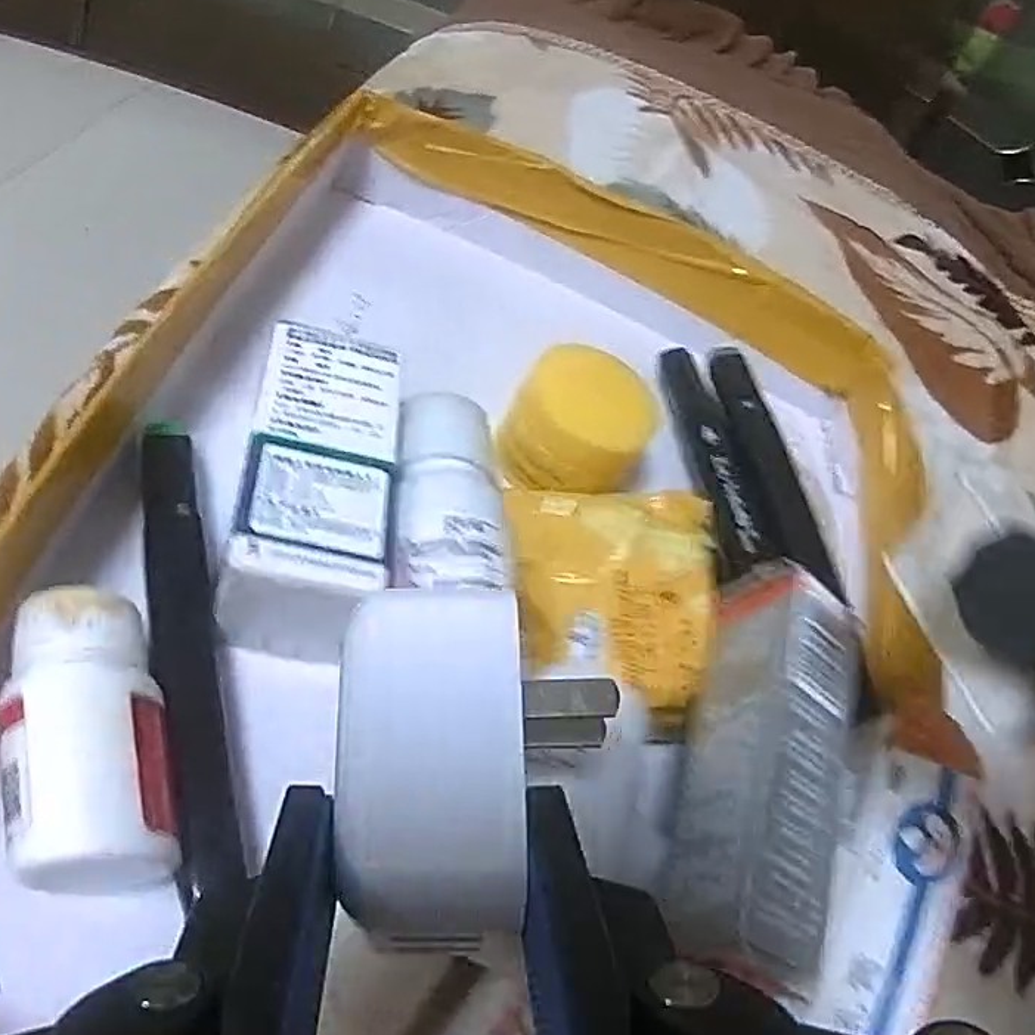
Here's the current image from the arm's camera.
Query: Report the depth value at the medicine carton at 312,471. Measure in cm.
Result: Depth: 20.4 cm.
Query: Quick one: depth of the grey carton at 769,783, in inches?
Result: About 6.9 in from the camera.
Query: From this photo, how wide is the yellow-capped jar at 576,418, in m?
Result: Probably around 0.039 m.
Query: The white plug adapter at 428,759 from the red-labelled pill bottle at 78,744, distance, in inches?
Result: Just about 3.1 in.
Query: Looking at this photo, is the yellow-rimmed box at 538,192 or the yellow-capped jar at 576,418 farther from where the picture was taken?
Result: My answer is the yellow-rimmed box.
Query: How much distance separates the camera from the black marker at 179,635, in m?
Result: Its depth is about 0.195 m.
